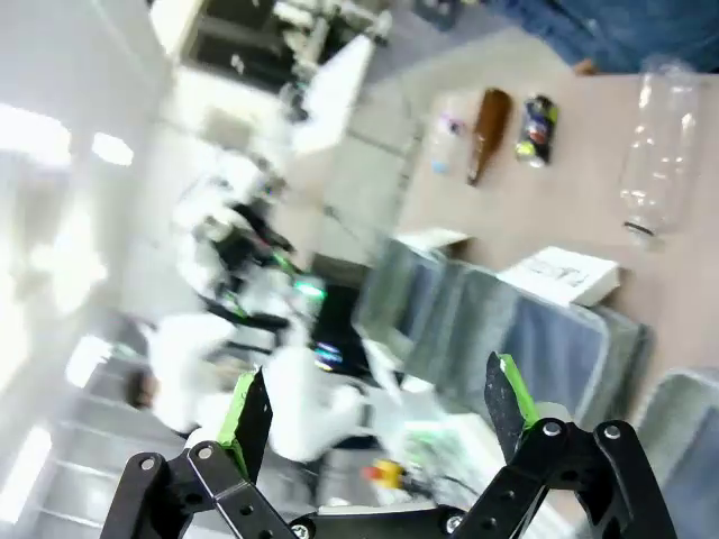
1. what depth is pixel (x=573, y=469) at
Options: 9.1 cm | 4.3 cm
9.1 cm
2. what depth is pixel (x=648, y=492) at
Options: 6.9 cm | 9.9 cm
6.9 cm
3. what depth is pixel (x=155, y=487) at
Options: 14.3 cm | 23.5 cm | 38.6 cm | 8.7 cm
8.7 cm
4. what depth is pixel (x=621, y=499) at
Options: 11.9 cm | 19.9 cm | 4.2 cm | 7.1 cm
7.1 cm
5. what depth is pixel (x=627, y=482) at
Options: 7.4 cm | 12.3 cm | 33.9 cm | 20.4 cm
7.4 cm
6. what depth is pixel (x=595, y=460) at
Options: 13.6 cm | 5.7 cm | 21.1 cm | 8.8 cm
8.8 cm
